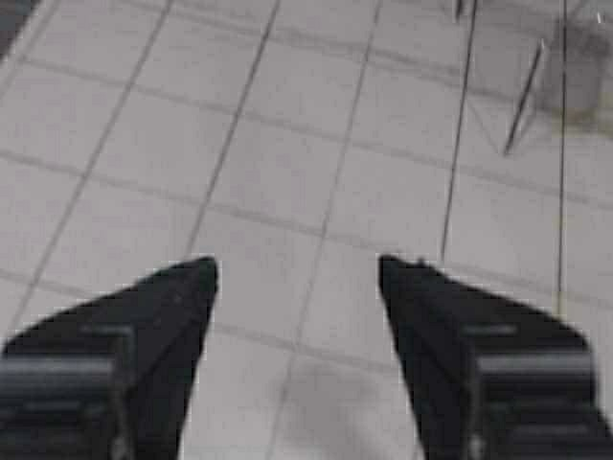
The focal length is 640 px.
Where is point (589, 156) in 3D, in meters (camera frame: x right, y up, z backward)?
(0.696, 0.231, -1.563)

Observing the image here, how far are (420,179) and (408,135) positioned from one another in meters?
0.117

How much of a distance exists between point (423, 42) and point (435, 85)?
0.145m

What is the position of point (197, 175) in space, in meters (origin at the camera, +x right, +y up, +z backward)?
(-0.245, 0.164, -1.407)

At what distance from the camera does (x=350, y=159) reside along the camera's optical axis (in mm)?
1485

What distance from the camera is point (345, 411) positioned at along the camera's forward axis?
1235 millimetres

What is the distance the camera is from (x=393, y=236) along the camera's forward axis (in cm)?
141.6

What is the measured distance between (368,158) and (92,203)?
0.630 metres

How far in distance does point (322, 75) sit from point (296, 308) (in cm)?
61.8

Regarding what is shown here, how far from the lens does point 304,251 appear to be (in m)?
1.368

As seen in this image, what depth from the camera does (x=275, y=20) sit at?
163.4 cm

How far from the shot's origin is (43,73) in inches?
58.09

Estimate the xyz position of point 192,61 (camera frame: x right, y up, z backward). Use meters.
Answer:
(-0.283, 0.459, -1.544)

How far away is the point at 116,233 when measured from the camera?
4.342 feet

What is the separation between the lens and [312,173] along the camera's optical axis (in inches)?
57.31

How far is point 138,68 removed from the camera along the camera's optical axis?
1.515m

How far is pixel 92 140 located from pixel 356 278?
26.09 inches

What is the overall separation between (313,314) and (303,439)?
0.825 ft
